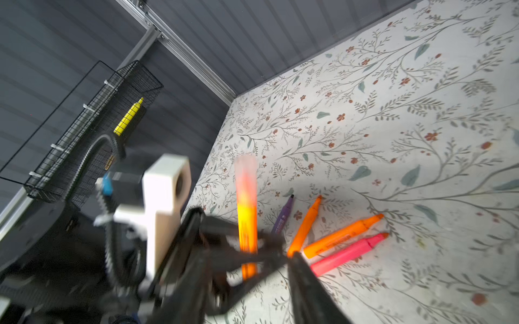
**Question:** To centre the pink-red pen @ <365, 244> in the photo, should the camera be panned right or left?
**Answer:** right

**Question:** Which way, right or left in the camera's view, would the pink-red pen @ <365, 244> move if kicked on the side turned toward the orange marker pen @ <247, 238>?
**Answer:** right

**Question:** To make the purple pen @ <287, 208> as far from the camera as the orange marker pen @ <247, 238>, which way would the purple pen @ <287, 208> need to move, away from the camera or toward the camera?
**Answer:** toward the camera

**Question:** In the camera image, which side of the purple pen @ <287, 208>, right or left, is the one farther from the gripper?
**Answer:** right

